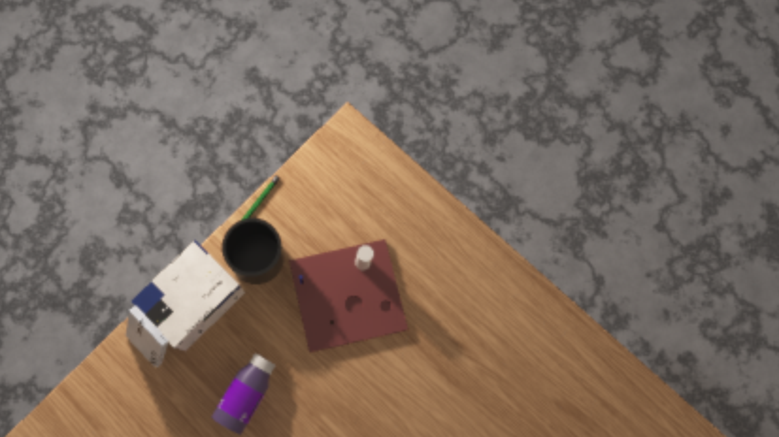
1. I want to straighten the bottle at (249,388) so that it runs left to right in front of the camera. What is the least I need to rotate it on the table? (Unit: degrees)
61
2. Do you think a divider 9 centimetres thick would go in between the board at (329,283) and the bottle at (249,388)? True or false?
false
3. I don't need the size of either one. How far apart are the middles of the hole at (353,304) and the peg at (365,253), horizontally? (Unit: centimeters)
6
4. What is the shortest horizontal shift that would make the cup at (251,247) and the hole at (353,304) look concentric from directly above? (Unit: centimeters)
14
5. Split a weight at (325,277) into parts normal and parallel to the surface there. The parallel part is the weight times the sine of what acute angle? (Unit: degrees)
0
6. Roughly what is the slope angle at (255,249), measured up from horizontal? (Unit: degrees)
0
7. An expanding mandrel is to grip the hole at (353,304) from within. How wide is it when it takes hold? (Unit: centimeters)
2
